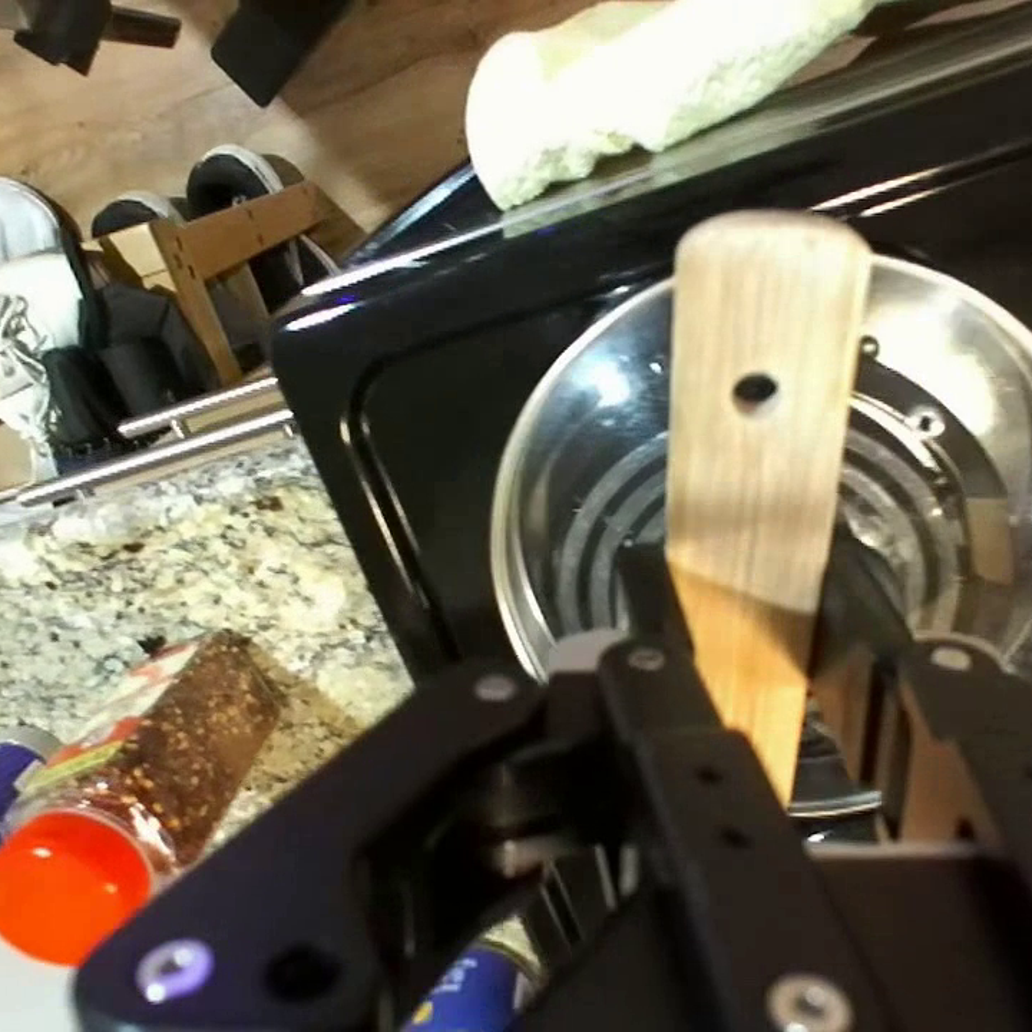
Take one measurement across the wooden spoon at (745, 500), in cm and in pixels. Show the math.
Real size: about 2.5 cm
Opposite edges: (667, 489), (836, 513)
Size in pixels = sqrt((836 - 667)^2 + (513 - 489)^2) = 171 px
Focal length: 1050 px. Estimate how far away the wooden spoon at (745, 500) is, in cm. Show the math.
Depth = focal length * real size / size in pixels = 1050 * 2.5 / 171 = 15.4 cm
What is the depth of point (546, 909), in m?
0.467
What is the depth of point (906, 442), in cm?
35.3
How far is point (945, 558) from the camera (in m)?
0.370
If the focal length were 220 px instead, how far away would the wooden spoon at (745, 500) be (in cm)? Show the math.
Depth = focal length * real size / size in pixels = 220 * 2.5 / 171 = 3.2 cm
